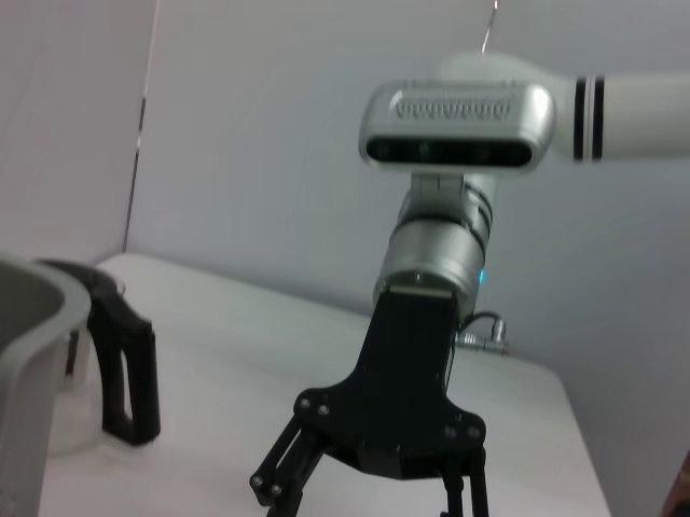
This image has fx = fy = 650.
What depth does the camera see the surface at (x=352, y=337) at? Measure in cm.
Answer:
75.5 cm, roughly.
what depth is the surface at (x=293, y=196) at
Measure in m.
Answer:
0.815 m.
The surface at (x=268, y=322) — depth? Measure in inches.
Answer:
I'd say 29.2 in.
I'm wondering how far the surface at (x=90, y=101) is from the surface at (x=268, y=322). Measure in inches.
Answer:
The distance is about 12.1 in.
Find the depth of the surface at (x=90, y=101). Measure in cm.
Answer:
It's roughly 70.9 cm from the lens.
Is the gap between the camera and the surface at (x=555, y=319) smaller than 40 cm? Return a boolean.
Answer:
False
